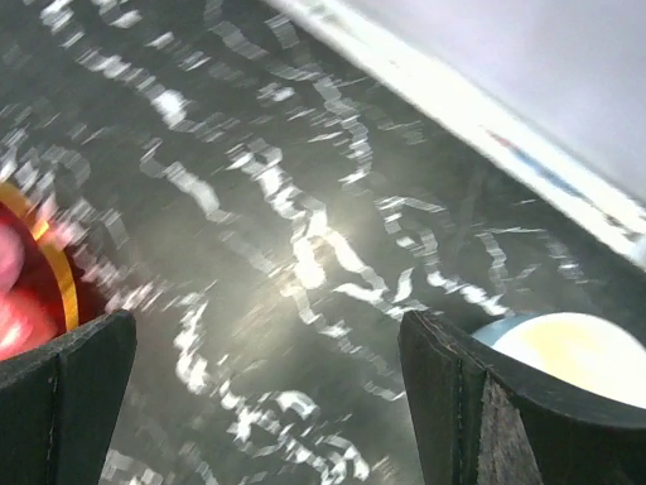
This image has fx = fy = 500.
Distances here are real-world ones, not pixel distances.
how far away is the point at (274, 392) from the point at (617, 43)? 11.1 in
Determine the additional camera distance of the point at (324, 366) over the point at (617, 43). 2.8 in
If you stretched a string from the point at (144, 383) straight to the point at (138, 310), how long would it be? 2.0 in
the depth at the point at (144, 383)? 13.3 in
